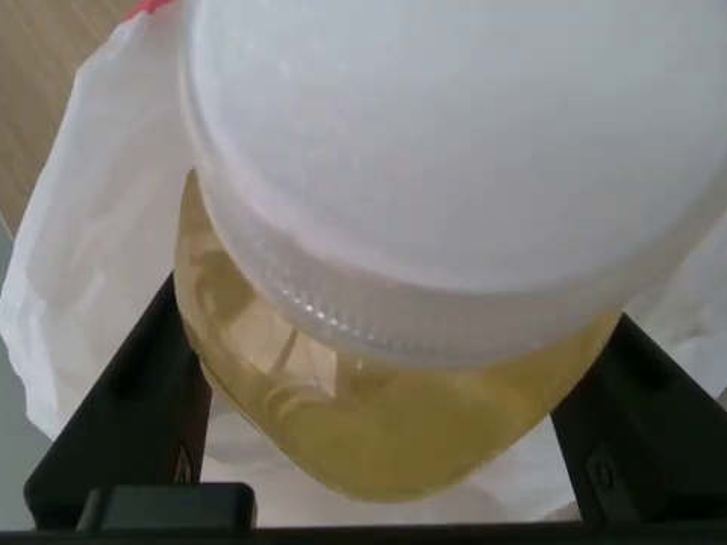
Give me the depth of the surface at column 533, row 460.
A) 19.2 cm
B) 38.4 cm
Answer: A)
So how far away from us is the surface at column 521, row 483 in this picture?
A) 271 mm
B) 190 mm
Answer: B)
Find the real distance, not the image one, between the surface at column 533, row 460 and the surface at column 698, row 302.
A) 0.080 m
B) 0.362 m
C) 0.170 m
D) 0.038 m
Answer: A)
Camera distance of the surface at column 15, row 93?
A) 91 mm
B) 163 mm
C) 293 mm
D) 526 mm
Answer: C)
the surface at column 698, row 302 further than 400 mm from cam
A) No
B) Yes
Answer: A)
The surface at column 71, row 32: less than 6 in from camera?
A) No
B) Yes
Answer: A)
